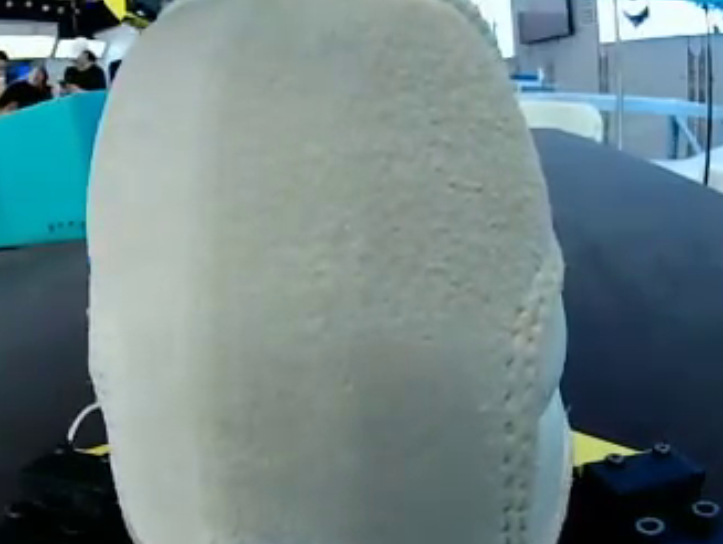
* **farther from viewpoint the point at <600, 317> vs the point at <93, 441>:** the point at <600, 317>
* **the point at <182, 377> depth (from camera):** 5cm
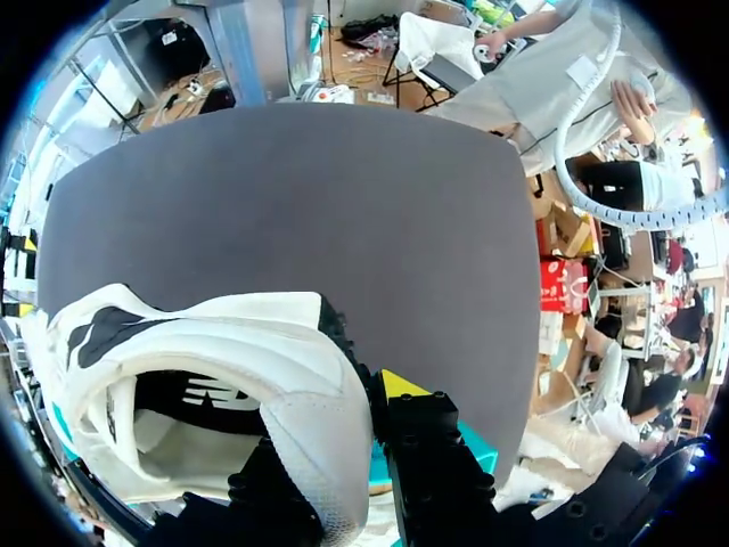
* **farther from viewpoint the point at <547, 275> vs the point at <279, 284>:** the point at <547, 275>
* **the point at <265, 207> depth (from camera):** 37cm
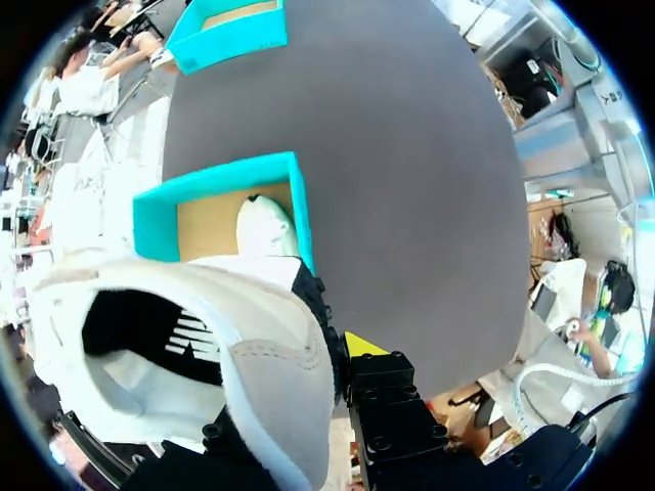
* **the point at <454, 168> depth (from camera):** 41cm
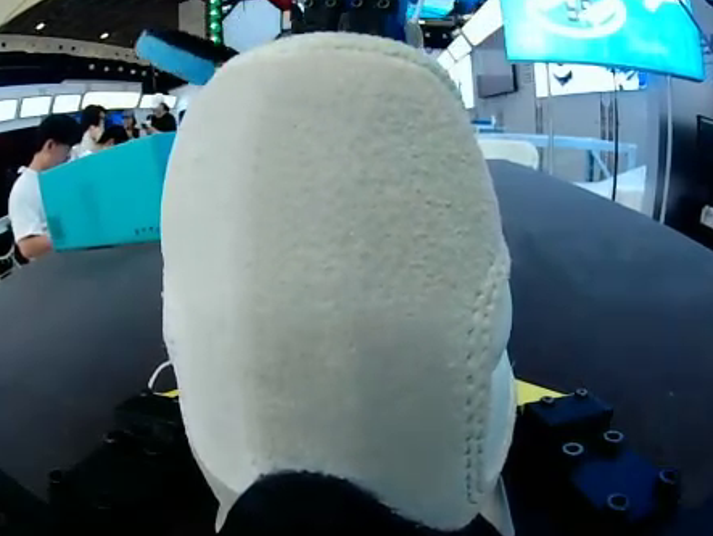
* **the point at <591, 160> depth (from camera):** 239cm
